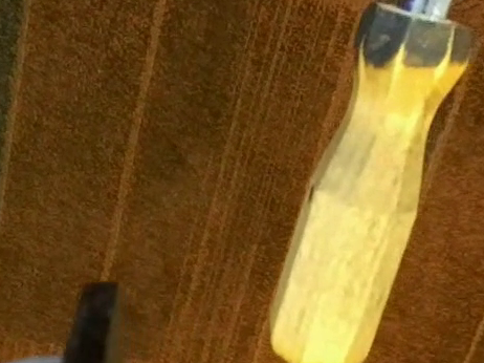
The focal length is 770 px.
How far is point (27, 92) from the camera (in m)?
1.074
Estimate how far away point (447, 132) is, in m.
1.106
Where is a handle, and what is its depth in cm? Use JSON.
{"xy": [358, 211], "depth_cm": 24.0}
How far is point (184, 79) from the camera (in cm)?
107.3
